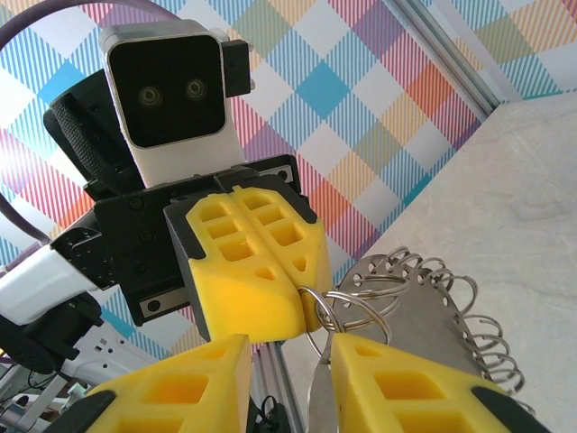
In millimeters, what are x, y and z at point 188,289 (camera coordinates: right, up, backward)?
(-37, -28, -137)

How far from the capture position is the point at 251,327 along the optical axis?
111 mm

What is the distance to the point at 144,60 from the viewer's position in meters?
0.125

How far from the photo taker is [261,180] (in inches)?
6.03

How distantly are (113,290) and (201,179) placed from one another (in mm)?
679

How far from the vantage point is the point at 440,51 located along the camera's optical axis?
2.470ft

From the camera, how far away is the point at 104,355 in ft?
1.428

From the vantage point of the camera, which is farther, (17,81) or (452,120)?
(452,120)

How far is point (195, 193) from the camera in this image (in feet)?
0.503

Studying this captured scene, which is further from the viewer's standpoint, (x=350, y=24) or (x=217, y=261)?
(x=350, y=24)

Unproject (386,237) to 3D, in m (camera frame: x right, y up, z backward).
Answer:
(0.212, -0.042, -0.737)

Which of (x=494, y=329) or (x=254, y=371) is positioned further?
(x=254, y=371)

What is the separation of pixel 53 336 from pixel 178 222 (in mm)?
387

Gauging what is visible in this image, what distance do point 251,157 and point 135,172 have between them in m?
0.535

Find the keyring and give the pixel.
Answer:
(363, 317)

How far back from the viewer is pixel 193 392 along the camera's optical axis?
0.073 metres

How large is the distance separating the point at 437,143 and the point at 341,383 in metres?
0.836

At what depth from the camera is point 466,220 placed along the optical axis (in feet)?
1.903
